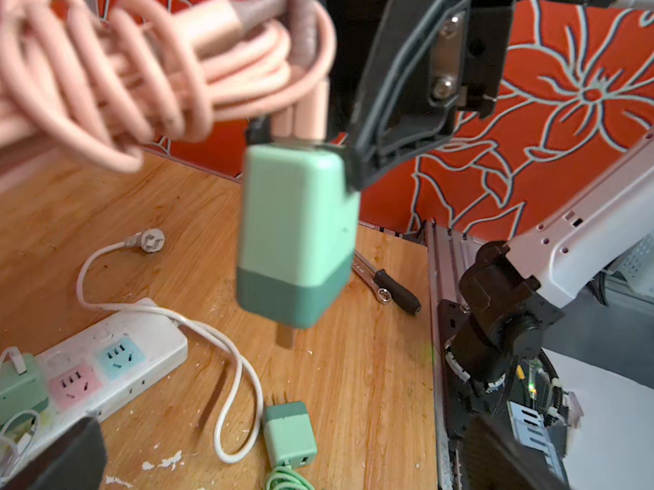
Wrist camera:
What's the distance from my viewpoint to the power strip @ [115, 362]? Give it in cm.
34 centimeters
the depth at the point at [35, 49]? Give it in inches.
2 inches
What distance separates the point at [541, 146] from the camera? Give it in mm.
648 millimeters
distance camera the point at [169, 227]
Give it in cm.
54 centimeters
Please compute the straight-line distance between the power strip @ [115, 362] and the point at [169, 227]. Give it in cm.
25 centimeters
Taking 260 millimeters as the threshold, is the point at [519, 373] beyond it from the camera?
yes
